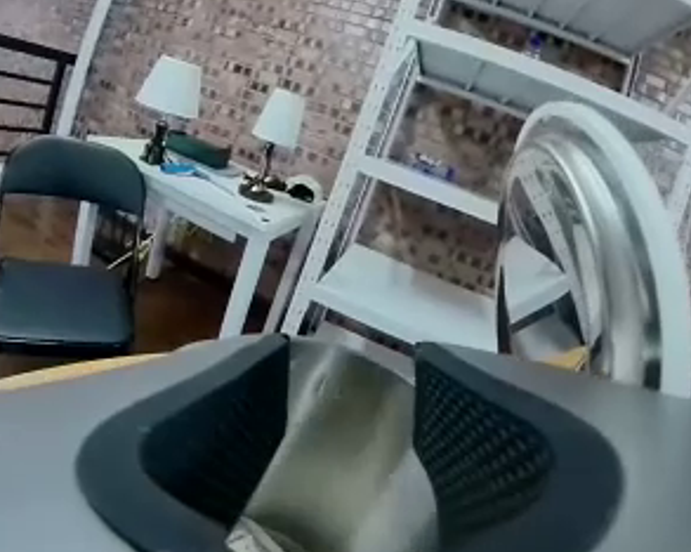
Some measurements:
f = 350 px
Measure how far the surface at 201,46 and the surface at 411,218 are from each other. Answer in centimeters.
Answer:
Best guess: 148.7cm.
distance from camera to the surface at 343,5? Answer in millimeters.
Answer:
1363mm, roughly.
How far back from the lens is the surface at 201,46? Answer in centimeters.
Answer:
Close to 161.4cm.
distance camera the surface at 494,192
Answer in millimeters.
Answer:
Roughly 1449mm.
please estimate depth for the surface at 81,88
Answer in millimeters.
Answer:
I'd estimate 1816mm.
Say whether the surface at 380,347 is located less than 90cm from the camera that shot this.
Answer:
no
